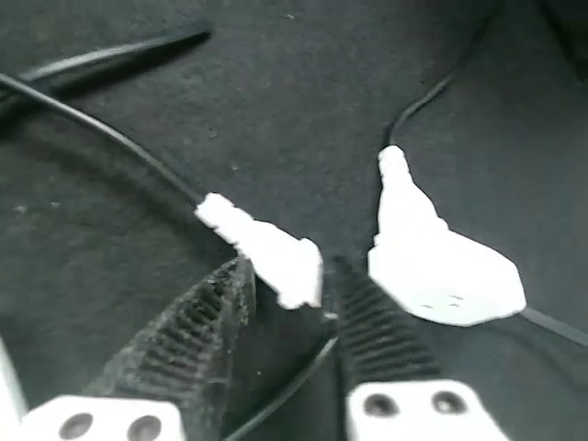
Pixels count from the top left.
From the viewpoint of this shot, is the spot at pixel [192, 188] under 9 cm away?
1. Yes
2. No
2. No
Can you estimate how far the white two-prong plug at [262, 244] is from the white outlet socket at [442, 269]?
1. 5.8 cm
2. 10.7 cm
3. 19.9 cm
1. 5.8 cm
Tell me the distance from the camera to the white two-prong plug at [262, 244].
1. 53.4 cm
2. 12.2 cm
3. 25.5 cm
2. 12.2 cm
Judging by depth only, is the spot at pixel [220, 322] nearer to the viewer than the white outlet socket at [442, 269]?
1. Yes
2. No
1. Yes
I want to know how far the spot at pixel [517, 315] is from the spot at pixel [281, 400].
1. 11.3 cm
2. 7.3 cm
1. 11.3 cm
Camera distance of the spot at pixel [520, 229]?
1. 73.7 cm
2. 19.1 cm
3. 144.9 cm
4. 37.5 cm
2. 19.1 cm
